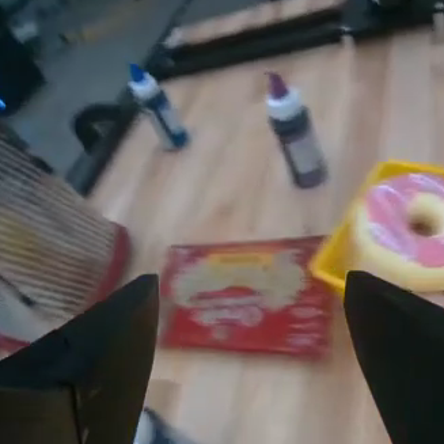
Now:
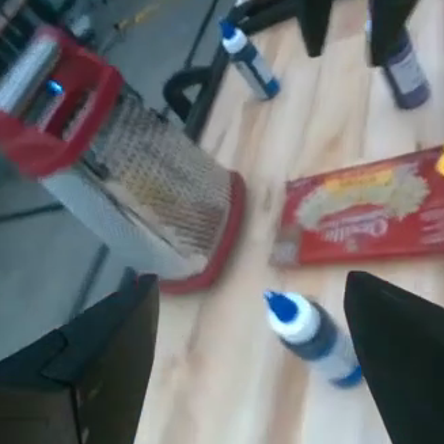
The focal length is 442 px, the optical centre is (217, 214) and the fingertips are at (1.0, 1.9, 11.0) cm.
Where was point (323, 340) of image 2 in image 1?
out of view
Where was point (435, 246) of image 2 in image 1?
[301, 349]
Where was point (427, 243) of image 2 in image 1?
[294, 344]
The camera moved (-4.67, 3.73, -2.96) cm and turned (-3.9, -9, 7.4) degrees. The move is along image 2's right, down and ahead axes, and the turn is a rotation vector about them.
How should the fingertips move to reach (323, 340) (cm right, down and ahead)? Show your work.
Match in image 1: out of view, so can't triangulate
Depth ≈ 27.1 cm
Right of the camera = (x - centre x) × depth / focal length = (323 - 217) × 27.1 / 442 = 6.5 cm
Down from the camera = (y - centre y) × depth / focal length = (340 - 214) × 27.1 / 442 = 7.7 cm
Offset = (right, down, depth) - fingertips = (6.5, 7.7, 27.1) - (1.0, 1.9, 11.0) = (5.5, 5.8, 16.1) cm
Would closing now pinch that exact spot? no
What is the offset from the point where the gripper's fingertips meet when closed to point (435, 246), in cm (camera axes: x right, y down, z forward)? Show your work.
Match in image 1: (301, 349)
Lens distortion: small
With the camera's turn undone = (301, 349) rotated by (3.9, 9, -7.4) degrees = (389, 305)
Parallax in y = 305 - 246 = 59 px
Pixels from centre = 305 - 214 = 91 px
Depth = (focal length × move down - pixels from centre × move ahead) / parallax = (442 × 3.73 - 91 × (-2.96)) / 59 = (1648.66 - (-269.36)) / 59 = 1918.02 / 59 = 32.5 cm
Right of the camera ≈ 16.2 cm
Down from the camera ≈ 2.3 cm
Offset = (right, down, depth) - fingertips = (16.2, 2.3, 32.5) - (1.0, 1.9, 11.0) = (15.2, 0.4, 21.5) cm
Would closing now pinch that exact spot? no
